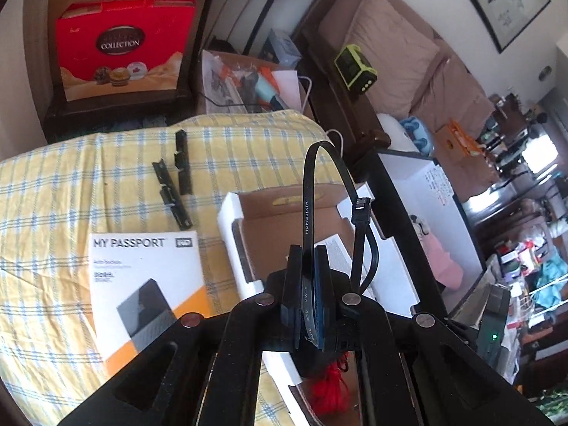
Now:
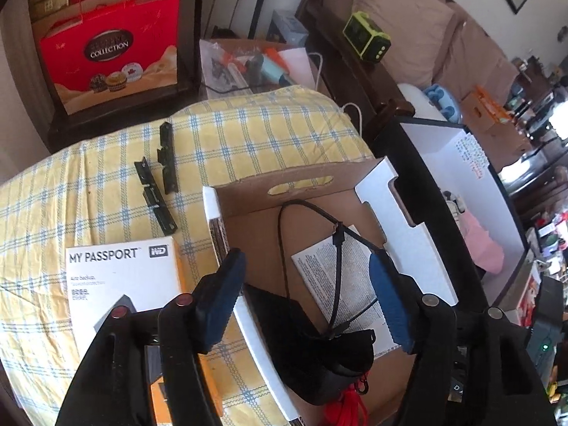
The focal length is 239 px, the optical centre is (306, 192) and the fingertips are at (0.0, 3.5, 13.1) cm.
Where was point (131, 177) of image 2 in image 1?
[148, 175]
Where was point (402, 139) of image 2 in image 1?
[378, 166]
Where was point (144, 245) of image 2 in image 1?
[170, 236]
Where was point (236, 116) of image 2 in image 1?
[243, 133]
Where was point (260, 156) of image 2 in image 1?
[261, 171]
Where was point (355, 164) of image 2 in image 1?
[338, 186]
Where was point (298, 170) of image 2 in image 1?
[297, 187]
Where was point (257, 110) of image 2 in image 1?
[260, 131]
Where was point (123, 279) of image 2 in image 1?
[149, 264]
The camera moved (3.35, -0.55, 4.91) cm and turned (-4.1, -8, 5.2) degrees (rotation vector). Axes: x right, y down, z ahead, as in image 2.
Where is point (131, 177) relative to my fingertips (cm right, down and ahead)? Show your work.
In image 1: (148, 175)
Lens distortion: too large to triangulate
Estimated depth ≈ 19.5 cm
Right of the camera ≈ -17.9 cm
Down from the camera ≈ -1.6 cm
Offset = (right, down, depth) - fingertips = (-17.9, -1.6, 19.5) - (0.0, 3.5, 13.1) = (-17.9, -5.1, 6.4) cm
Between the fingers? no
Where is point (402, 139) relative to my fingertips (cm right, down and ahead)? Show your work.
In image 1: (378, 166)
Lens distortion: too large to triangulate
Estimated depth ≈ 32.8 cm
Right of the camera ≈ 14.2 cm
Down from the camera ≈ -7.9 cm
Offset = (right, down, depth) - fingertips = (14.2, -7.9, 32.8) - (0.0, 3.5, 13.1) = (14.2, -11.4, 19.7) cm
Between the fingers? no
